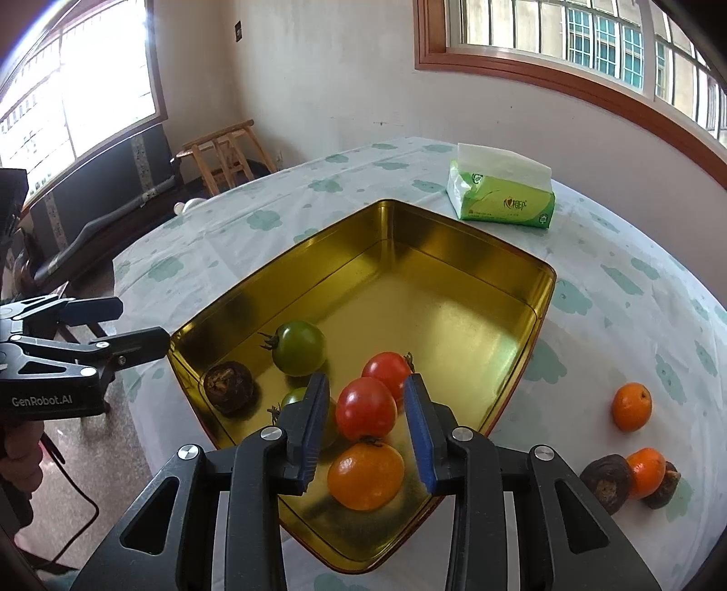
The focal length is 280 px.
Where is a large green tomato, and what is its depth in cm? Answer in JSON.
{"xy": [296, 345], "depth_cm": 16.7}
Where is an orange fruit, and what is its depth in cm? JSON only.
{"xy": [367, 474], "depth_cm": 11.5}
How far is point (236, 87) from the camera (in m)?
1.798
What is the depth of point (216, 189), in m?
1.081
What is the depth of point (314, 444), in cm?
8.5
